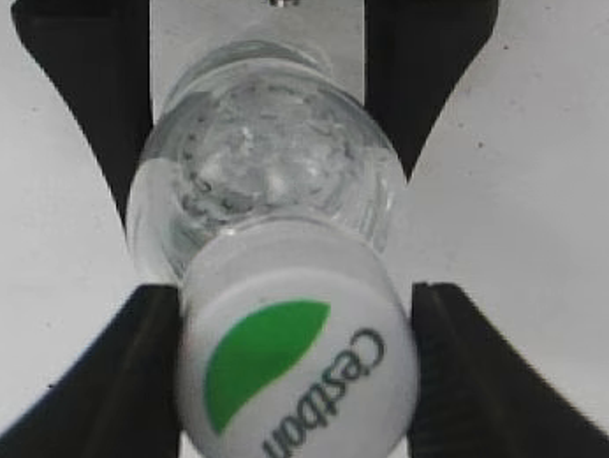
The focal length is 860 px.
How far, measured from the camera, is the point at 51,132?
0.269 metres

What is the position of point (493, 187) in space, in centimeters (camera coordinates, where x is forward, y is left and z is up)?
(28.9, -6.4, 1.4)

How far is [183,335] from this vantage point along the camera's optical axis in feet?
0.350

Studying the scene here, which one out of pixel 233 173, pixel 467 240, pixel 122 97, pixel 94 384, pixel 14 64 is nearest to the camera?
pixel 94 384

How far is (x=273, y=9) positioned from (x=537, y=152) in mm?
100

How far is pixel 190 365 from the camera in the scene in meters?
0.105

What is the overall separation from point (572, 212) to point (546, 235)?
0.039ft

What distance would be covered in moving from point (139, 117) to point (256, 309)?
0.345ft

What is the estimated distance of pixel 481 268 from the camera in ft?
0.971

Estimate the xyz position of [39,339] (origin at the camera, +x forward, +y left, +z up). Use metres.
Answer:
(0.285, 0.086, -0.036)

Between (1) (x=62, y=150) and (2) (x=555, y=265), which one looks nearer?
(1) (x=62, y=150)

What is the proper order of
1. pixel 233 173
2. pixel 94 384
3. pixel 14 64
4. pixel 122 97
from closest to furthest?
pixel 94 384
pixel 233 173
pixel 122 97
pixel 14 64

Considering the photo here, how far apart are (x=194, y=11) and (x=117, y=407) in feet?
0.645

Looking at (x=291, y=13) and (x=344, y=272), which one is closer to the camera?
(x=344, y=272)

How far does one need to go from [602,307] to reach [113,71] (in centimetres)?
19.8

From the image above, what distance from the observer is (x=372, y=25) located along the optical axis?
201 millimetres

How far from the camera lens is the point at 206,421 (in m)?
0.107

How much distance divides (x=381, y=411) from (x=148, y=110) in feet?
0.384

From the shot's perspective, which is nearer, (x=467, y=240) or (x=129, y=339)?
(x=129, y=339)

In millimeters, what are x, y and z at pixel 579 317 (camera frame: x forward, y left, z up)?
(304, -96, -31)

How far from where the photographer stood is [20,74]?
0.867ft

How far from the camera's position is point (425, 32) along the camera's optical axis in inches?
7.24

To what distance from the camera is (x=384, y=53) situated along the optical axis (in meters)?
0.194
